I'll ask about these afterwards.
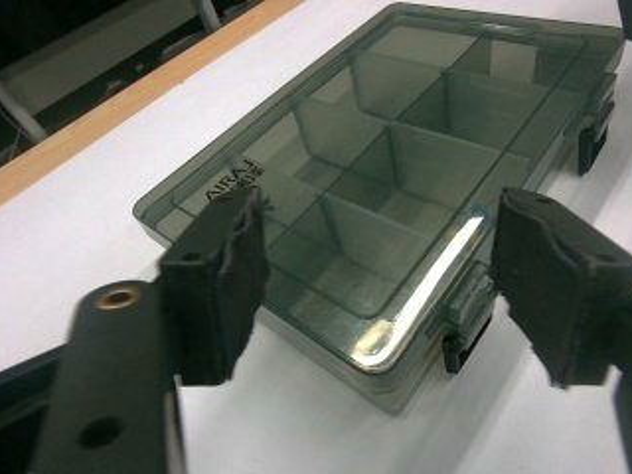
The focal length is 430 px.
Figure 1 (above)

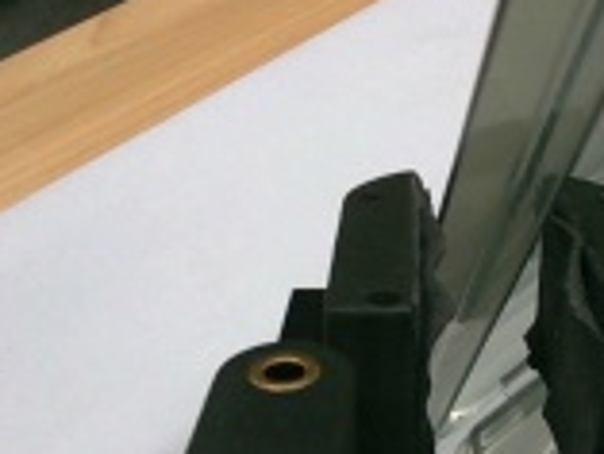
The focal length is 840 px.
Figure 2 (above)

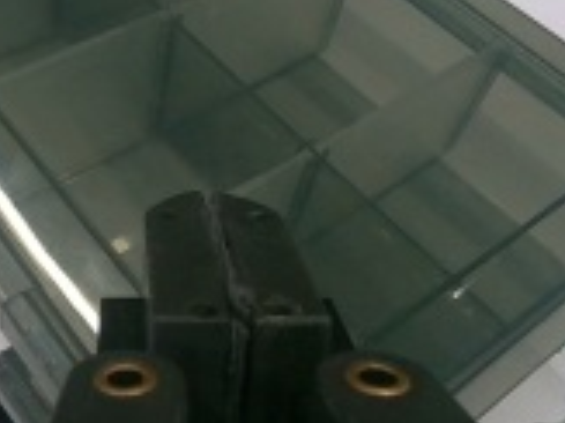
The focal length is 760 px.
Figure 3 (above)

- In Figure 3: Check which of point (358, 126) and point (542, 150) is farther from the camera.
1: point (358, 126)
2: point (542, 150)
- 2: point (542, 150)
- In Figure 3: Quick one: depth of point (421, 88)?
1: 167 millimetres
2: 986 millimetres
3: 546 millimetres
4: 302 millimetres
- 1: 167 millimetres
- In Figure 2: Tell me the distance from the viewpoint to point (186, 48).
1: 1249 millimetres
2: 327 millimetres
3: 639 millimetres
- 2: 327 millimetres
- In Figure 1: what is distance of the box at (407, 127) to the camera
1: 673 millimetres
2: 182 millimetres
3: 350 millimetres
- 2: 182 millimetres
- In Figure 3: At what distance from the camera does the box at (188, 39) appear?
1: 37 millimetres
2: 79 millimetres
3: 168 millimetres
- 3: 168 millimetres
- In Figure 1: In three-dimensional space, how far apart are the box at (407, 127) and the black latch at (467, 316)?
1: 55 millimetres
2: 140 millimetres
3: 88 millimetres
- 3: 88 millimetres
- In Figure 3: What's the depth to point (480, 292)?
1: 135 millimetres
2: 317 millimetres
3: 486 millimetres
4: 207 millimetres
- 1: 135 millimetres
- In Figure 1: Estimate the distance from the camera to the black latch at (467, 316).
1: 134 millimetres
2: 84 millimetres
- 1: 134 millimetres
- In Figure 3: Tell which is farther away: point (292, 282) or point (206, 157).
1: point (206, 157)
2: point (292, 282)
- 1: point (206, 157)
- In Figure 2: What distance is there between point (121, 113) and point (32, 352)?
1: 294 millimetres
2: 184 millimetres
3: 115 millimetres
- 3: 115 millimetres
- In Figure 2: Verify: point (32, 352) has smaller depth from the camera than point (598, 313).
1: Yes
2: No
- 2: No
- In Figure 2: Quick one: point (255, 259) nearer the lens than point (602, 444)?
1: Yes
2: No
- 2: No
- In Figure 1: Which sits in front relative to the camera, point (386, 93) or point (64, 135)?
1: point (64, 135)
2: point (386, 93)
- 2: point (386, 93)
